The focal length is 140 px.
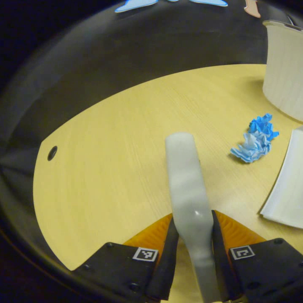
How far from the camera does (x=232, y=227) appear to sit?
85 millimetres

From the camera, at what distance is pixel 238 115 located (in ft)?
0.653

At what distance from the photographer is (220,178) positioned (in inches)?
6.09

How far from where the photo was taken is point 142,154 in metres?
0.212

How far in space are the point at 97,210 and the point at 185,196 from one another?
5.81 inches

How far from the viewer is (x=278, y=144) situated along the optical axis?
0.145 meters

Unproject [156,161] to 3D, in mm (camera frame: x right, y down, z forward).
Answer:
(7, 15, 197)

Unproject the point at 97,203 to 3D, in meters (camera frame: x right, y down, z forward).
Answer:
(-0.092, 0.088, 0.190)

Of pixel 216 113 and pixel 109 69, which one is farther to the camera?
pixel 109 69

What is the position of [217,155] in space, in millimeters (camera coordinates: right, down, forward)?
(90, 7, 171)

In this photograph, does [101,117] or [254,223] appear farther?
[101,117]

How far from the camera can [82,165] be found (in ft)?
0.812

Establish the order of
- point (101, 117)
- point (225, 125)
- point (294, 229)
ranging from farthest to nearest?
point (101, 117) > point (225, 125) > point (294, 229)

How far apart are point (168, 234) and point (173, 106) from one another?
24.7 centimetres

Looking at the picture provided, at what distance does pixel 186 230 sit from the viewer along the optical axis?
0.324 ft

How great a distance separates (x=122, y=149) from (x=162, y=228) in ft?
0.525

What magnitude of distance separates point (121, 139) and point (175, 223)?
18.5cm

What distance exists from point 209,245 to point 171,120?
21.7 cm

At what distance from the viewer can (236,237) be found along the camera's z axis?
0.231ft

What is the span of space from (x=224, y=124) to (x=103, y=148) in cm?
22.1

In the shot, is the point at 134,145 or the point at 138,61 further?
the point at 138,61

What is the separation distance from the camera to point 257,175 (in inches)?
5.40

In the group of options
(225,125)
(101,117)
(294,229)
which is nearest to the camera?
(294,229)
